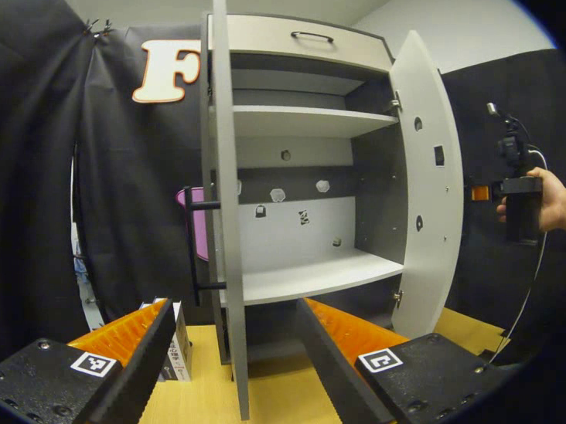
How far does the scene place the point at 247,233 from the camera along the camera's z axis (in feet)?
2.34

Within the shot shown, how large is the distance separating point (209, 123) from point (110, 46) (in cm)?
70.8

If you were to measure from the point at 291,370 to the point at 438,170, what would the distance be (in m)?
0.69

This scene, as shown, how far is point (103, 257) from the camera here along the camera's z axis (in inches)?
24.05

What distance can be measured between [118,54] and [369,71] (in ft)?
2.76

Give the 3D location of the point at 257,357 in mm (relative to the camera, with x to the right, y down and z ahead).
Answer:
(-39, 392, 493)

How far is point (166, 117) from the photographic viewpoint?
0.67 metres

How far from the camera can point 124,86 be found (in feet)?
1.96

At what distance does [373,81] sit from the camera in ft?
1.98

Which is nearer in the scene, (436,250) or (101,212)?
(436,250)

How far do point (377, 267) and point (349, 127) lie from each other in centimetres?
43.4

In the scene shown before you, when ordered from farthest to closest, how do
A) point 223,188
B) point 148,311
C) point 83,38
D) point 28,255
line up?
point 83,38
point 28,255
point 223,188
point 148,311

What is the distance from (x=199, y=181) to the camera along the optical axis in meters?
0.74

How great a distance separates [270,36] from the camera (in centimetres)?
43.3

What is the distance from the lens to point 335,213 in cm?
79.5

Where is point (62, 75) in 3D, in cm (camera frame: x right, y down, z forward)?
(-62.6, -46.0, 39.3)

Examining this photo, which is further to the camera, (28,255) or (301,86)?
(301,86)

